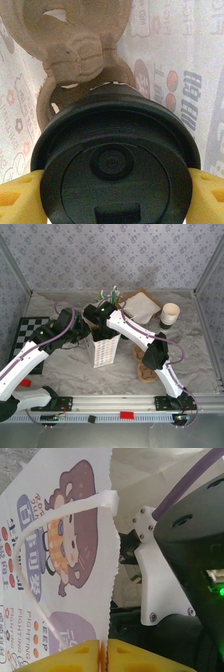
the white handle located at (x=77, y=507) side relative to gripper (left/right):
Left
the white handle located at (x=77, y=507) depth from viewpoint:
103 millimetres
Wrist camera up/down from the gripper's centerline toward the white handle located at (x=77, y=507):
Up
